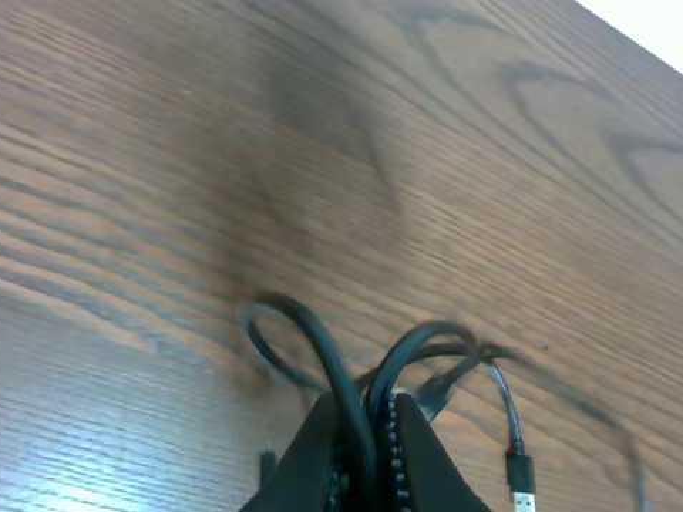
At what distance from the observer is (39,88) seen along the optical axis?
9.39 inches

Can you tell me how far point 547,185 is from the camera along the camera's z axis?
32.7cm

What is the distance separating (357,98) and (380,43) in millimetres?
45

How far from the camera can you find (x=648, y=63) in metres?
0.378

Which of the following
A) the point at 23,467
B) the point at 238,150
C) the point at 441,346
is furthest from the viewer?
the point at 441,346

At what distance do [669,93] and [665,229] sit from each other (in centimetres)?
12.5

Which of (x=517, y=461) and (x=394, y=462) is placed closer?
(x=394, y=462)

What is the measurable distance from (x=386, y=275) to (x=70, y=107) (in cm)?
19.1

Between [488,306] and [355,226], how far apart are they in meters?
0.104

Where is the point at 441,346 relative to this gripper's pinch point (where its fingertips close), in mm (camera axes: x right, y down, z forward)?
(58, 22, 190)

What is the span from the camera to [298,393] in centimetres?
25.5

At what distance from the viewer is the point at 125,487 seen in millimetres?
226

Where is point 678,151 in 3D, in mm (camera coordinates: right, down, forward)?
(288, -90, 375)

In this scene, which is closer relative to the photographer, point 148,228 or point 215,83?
point 148,228

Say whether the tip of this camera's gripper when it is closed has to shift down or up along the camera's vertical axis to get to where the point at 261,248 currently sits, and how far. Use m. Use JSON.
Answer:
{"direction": "up", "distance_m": 0.038}

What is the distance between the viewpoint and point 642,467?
1.046 feet

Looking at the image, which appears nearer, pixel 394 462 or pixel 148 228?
pixel 394 462

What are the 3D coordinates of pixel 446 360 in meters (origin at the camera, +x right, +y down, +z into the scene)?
(0.065, 0.065, 0.284)

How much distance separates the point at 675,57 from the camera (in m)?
0.374

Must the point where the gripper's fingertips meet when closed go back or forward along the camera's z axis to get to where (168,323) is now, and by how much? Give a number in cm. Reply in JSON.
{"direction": "forward", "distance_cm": 14.6}

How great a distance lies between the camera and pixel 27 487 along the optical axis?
214mm

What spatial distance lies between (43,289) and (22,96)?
0.097 meters

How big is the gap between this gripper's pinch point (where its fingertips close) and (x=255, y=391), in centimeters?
16.6

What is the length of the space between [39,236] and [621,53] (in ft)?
1.427

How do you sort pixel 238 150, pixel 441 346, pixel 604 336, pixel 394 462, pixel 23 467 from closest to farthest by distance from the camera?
1. pixel 394 462
2. pixel 23 467
3. pixel 238 150
4. pixel 441 346
5. pixel 604 336

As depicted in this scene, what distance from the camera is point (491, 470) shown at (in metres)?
0.283

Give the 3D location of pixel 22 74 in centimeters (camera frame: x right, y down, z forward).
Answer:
(-15.8, -9.0, 23.7)
